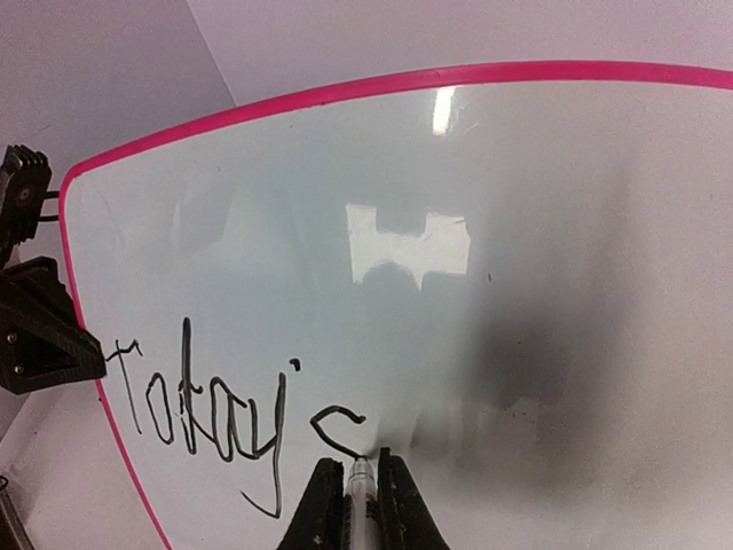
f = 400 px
Compute the depth of the board at <515, 229> in camera coordinates. Round it. Answer: ~10 centimeters.
Compute the depth of pixel <475, 385> in camera coordinates. Round it. Answer: ~11 centimeters.
Compute the depth of the marker at <363, 487> in camera coordinates. Round it. Answer: ~8 centimeters.
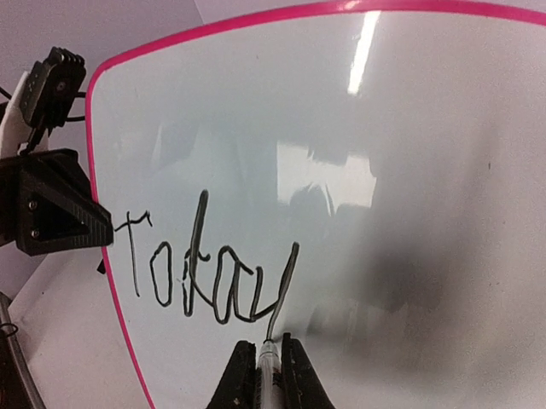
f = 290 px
Compute the depth of the marker at <269, 358> in camera coordinates. Round it. Answer: ~8 centimeters.
Compute the depth of pixel <267, 61> in camera coordinates. Round it. Answer: ~10 centimeters.
Compute the depth of pixel <93, 349> in camera coordinates. Round it. Answer: ~31 centimeters.
